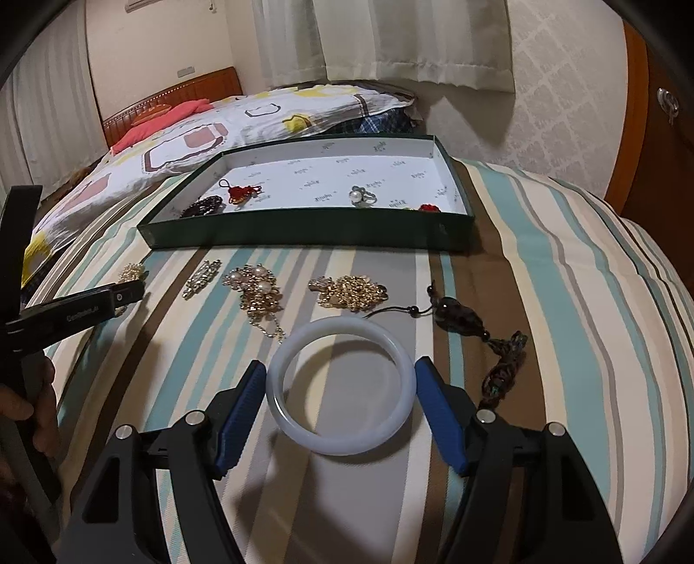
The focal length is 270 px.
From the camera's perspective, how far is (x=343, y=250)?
8.12 inches

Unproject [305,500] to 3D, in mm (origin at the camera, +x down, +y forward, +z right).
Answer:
(92, 94, -15)

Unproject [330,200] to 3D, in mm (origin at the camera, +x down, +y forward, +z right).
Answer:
(-99, 260, -8)

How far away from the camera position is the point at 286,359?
12.8cm

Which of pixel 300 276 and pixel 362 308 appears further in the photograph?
pixel 300 276

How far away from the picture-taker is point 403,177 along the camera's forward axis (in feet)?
0.927

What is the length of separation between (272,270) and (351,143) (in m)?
0.242

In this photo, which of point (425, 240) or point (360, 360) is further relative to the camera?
point (425, 240)

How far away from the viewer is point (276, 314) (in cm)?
17.0

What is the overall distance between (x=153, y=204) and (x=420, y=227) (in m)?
0.422

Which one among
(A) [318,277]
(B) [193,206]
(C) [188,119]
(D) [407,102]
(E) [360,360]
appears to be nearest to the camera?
(E) [360,360]

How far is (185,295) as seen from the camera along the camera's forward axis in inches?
7.45

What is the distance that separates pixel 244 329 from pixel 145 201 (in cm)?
42.8

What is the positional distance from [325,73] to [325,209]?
51.77 inches

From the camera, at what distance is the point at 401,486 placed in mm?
95

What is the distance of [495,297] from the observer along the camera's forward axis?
159 mm

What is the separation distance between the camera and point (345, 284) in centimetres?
17.5
